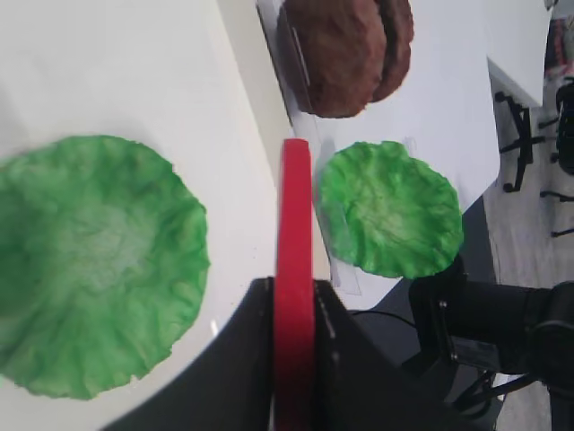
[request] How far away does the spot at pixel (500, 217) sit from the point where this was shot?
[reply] approx. 298.1 cm
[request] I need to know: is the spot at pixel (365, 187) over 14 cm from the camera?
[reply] yes
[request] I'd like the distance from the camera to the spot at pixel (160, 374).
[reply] approx. 25.3 cm
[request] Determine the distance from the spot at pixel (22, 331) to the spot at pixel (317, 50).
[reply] approx. 22.0 cm
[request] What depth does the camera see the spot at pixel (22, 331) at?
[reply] approx. 18.3 cm
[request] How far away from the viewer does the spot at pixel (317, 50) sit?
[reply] approx. 28.2 cm
